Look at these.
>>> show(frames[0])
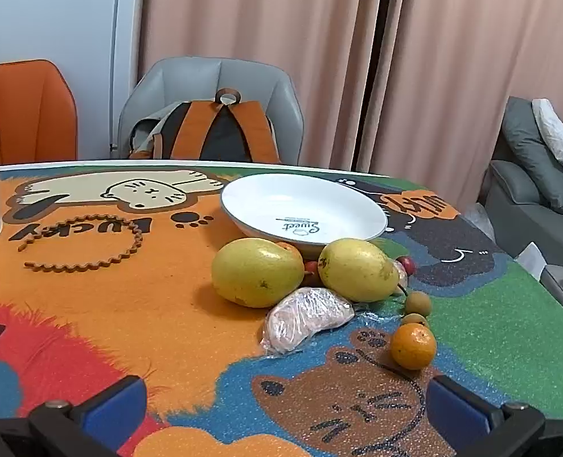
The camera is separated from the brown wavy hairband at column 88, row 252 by 43.4 cm.
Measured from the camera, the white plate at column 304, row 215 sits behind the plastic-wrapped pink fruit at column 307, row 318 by 21.0 cm.
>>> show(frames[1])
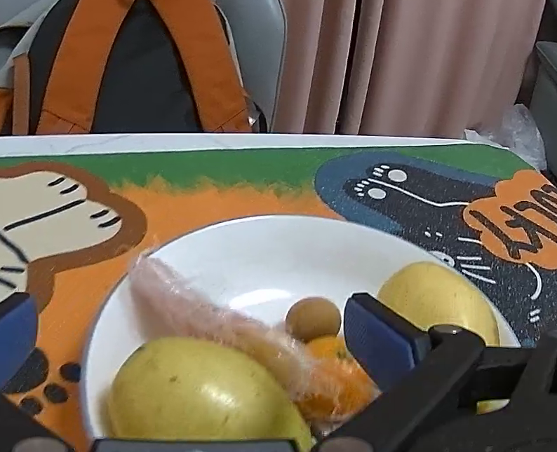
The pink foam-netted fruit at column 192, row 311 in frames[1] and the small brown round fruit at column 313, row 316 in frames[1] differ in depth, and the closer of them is the pink foam-netted fruit.
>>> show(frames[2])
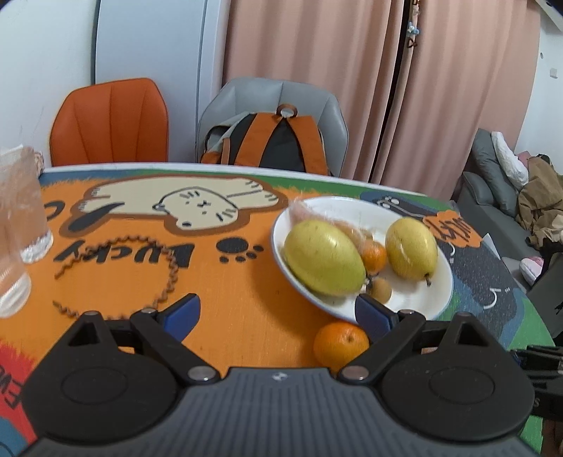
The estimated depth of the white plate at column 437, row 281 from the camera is 24.7 cm.
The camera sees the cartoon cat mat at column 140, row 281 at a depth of 23.4 cm.
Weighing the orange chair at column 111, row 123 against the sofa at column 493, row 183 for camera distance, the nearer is the orange chair.
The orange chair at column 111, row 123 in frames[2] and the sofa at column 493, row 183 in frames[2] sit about 237.9 cm from each other.
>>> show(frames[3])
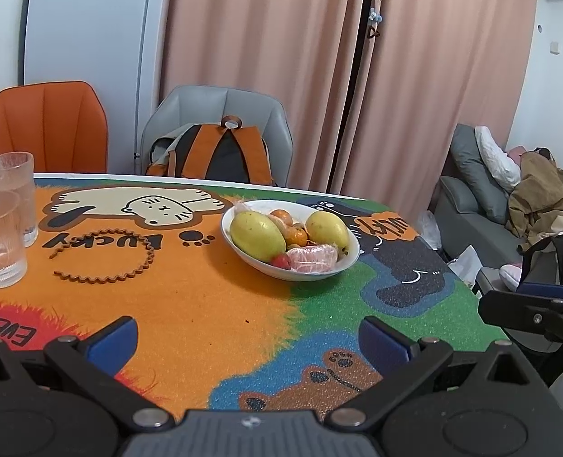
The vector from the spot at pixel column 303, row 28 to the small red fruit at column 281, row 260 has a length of 153.2 cm.
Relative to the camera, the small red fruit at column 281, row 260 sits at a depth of 43.0 cm.
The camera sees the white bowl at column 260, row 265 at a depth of 41.3 cm.
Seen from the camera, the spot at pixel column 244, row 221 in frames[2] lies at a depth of 34.1 cm.
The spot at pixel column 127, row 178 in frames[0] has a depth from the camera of 64.1 cm.
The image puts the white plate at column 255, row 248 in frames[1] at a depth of 28.7 cm.
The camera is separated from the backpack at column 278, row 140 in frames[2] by 70.8 cm.
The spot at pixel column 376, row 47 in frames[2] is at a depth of 114.2 cm.
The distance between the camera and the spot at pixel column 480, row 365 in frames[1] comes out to 9.5 cm.
